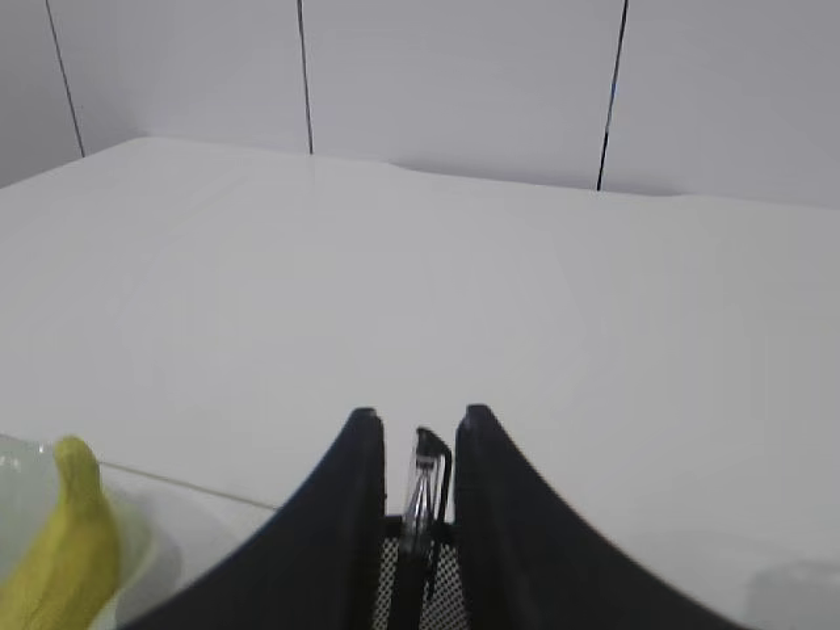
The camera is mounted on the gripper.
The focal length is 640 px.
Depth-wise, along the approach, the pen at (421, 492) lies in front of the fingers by 2.6 in.
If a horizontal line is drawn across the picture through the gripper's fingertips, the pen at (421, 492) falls below it.
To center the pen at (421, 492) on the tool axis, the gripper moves 0.1 in to the right and 3.0 in down.
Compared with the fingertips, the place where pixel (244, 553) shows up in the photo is lower.
